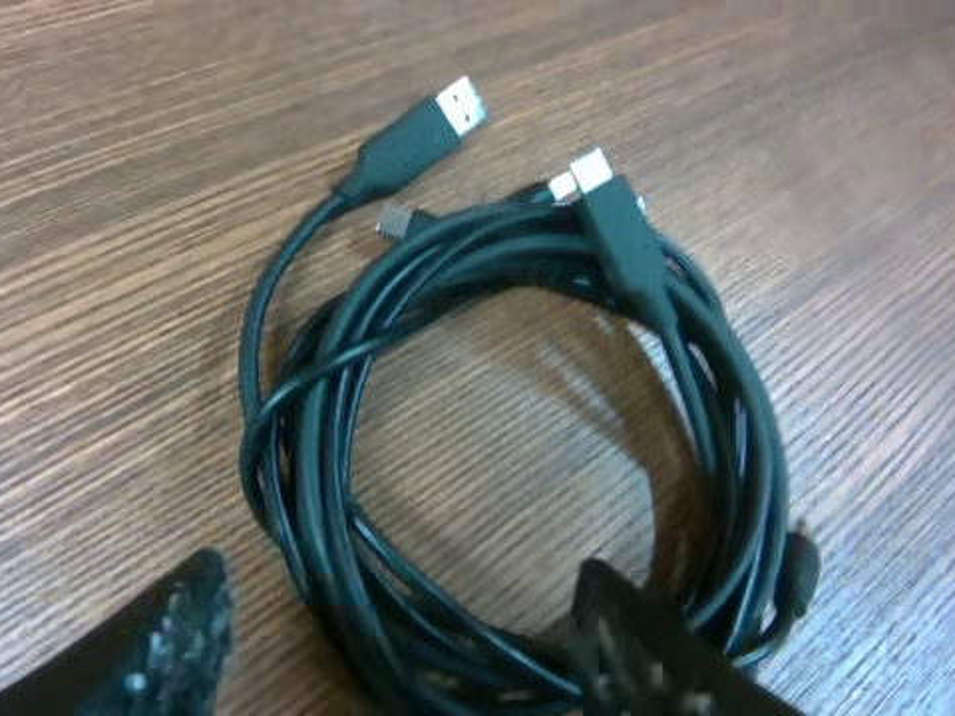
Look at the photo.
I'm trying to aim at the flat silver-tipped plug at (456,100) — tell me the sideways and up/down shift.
right by 13 mm, then up by 59 mm
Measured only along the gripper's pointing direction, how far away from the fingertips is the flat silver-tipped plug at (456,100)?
112 mm
